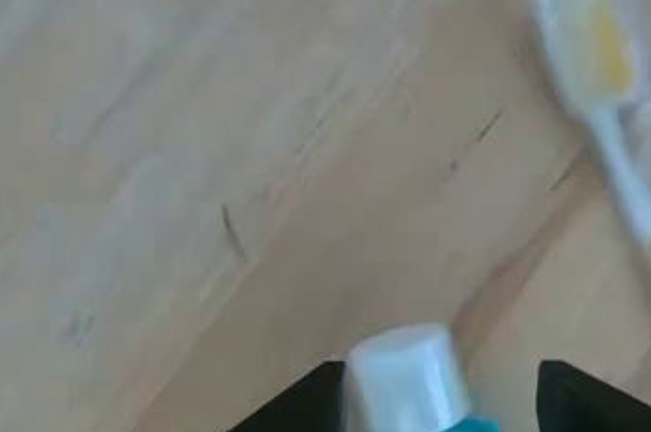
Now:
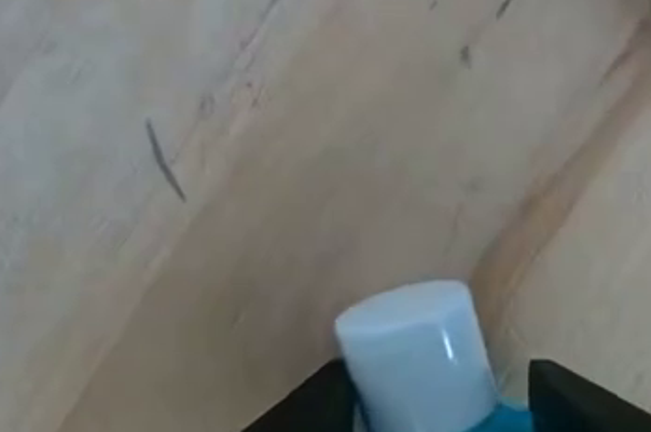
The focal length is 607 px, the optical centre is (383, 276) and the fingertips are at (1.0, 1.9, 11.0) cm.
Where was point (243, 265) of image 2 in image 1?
[285, 308]
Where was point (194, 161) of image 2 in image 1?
[255, 232]
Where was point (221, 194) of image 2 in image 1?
[272, 256]
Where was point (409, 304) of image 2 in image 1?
[405, 339]
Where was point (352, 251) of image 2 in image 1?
[365, 301]
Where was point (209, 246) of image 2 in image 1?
[260, 294]
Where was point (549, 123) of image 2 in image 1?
[512, 217]
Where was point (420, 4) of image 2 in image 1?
[422, 129]
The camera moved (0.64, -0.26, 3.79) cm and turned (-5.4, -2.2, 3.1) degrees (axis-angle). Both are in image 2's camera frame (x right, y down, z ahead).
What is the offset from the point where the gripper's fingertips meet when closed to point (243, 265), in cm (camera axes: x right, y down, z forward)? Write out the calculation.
Same point in image 1: (285, 308)
Lens distortion: small
With the camera's turn undone = (285, 308) rotated by (5.4, 2.2, -3.1) degrees = (309, 255)
Disparity in x = 309 - 243 = 66 px
Pixels from centre = 309 - 383 = -74 px
Depth = (focal length × move right - pixels from centre × move ahead) / disparity = (607 × 0.64 - (-74) × 3.79) / 66 = (388.48 - (-280.46)) / 66 = 668.94 / 66 = 10.1 cm
Right of the camera = (x - centre x) × depth / focal length = (243 - 383) × 10.1 / 607 = -2.3 cm
Down from the camera = (y - centre y) × depth / focal length = (265 - 276) × 10.1 / 607 = -0.2 cm
From the fingertips = (right, down, depth) - fingertips = (-2.3, -0.2, 10.1) - (1.0, 1.9, 11.0) = (-3.3, -2.1, -0.9) cm
Would closing now pinch that exact spot? no
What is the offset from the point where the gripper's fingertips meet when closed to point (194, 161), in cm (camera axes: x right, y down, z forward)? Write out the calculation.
Same point in image 1: (255, 232)
Lens distortion: small
With the camera's turn undone = (255, 232) rotated by (5.4, 2.2, -3.1) degrees = (274, 181)
Disparity in x = 274 - 194 = 80 px
Pixels from centre = 274 - 383 = -109 px
Depth = (focal length × move right - pixels from centre × move ahead) / disparity = (607 × 0.64 - (-109) × 3.79) / 80 = (388.48 - (-413.11)) / 80 = 801.59 / 80 = 10.0 cm
Right of the camera = (x - centre x) × depth / focal length = (194 - 383) × 10.0 / 607 = -3.1 cm
Down from the camera = (y - centre y) × depth / focal length = (161 - 276) × 10.0 / 607 = -1.9 cm
From the fingertips = (right, down, depth) - fingertips = (-3.1, -1.9, 10.0) - (1.0, 1.9, 11.0) = (-4.1, -3.8, -1.0) cm
Would closing now pinch that exact spot? no
